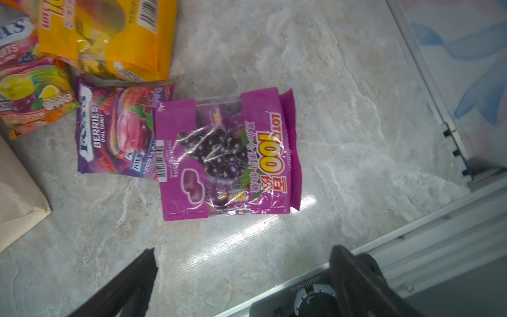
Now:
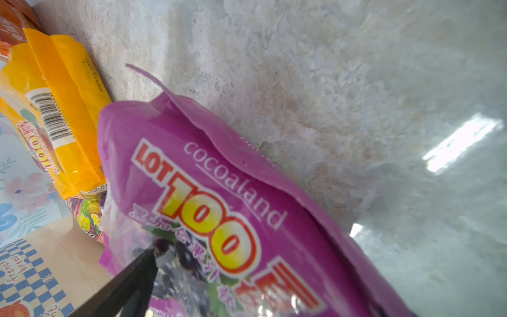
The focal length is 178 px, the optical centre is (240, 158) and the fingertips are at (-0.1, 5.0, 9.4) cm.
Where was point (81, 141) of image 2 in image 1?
[158, 37]
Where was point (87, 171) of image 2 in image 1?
[147, 56]
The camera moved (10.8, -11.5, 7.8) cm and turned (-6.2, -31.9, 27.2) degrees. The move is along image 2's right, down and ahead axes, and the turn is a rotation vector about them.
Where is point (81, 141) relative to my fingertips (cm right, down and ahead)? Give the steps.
Match in image 1: (158, 37)
Lens distortion: small
Corrected for the turn = (158, 37) rotated by (6.2, 31.9, -27.2) degrees = (212, 55)
Shift in x = 212 - 81 = 131 px
Pixels from centre = 212 - 240 = -28 px
Depth = (focal length · move right - pixels from centre · move ahead) / shift = (178 · 10.8 - (-28) · 7.8) / 131 = (1922.4 - (-218.4)) / 131 = 2140.8 / 131 = 16.3 cm
Right of the camera = (x - centre x) · depth / focal length = (81 - 240) · 16.3 / 178 = -14.6 cm
Down from the camera = (y - centre y) · depth / focal length = (141 - 158) · 16.3 / 178 = -1.6 cm
Offset = (right, down, depth) - fingertips = (-14.6, -1.6, 16.3) - (-0.1, 5.0, 9.4) = (-14.5, -6.6, 6.9) cm
Between the fingers? no
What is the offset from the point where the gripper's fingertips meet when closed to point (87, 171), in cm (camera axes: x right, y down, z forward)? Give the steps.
Match in image 1: (147, 56)
Lens distortion: small
Corrected for the turn = (147, 56) rotated by (6.2, 31.9, -27.2) degrees = (213, 77)
Shift in x = 213 - 87 = 126 px
Pixels from centre = 213 - 240 = -27 px
Depth = (focal length · move right - pixels from centre · move ahead) / shift = (178 · 10.8 - (-27) · 7.8) / 126 = (1922.4 - (-210.6)) / 126 = 2133 / 126 = 16.9 cm
Right of the camera ≈ -14.4 cm
Down from the camera ≈ 1.1 cm
Offset = (right, down, depth) - fingertips = (-14.4, 1.1, 16.9) - (-0.1, 5.0, 9.4) = (-14.3, -3.9, 7.5) cm
Between the fingers? no
